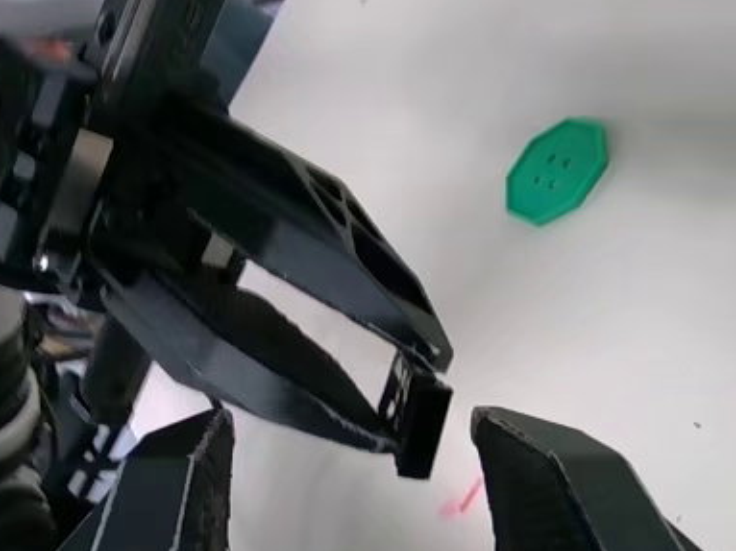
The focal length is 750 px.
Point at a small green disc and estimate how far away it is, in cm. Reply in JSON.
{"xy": [562, 162], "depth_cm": 28.9}
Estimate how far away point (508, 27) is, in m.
0.356
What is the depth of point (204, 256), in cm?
14.7
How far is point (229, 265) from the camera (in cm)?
15.2
